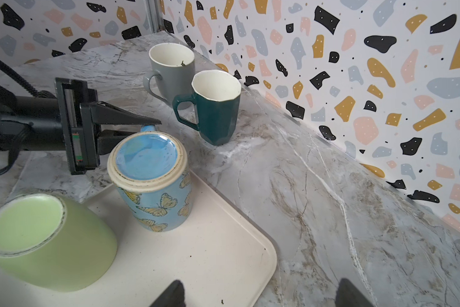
> If the blue butterfly mug slid sideways at a constant speed, which way, left or right, would get it out of the photo sooner?
a) left
b) right
a
> Would a gripper starting at the left edge of the image have more or less risk of hitting the blue butterfly mug than one at the right edge?
a) less
b) more
b
